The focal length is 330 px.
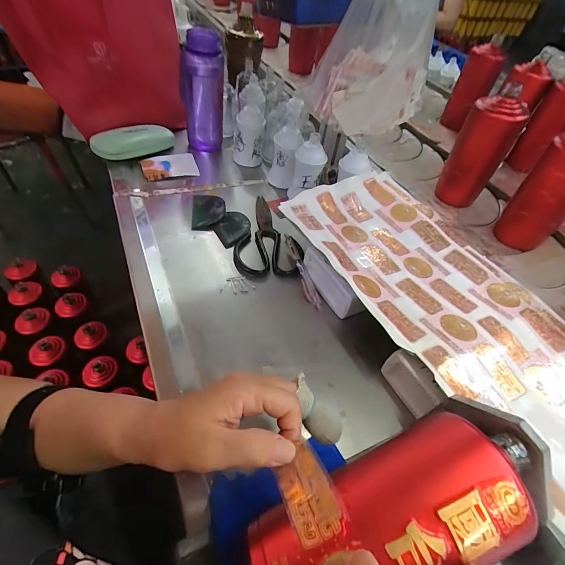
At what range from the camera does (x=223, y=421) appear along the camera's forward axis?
0.736ft

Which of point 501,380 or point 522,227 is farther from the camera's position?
point 522,227

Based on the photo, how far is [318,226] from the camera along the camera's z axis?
1.572ft

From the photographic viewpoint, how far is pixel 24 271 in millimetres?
923

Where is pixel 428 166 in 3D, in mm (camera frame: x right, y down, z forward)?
(311, -246, 699)

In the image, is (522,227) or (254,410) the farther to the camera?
(522,227)

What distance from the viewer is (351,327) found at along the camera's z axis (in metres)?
0.44

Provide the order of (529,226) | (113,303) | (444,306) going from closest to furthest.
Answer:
(444,306), (529,226), (113,303)

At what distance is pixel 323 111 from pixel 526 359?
0.42m

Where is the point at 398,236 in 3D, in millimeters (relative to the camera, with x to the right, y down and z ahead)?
(176, -70, 498)

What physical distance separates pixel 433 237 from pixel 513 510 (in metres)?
0.37

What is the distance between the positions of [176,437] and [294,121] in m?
0.52

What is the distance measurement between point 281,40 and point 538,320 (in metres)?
1.10

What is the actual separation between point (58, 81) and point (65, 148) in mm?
1026

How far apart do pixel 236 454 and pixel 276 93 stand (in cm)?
68.9

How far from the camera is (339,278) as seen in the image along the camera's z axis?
0.42m

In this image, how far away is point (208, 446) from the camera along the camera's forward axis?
0.21 meters

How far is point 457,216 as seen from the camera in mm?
611

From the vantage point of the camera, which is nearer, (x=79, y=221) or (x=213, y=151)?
(x=213, y=151)

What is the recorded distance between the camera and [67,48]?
0.54 m

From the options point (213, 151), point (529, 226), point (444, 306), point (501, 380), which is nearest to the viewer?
point (501, 380)

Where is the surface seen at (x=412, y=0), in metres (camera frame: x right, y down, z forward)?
(0.151, -0.327, 0.383)

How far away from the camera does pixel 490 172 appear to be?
1.889ft
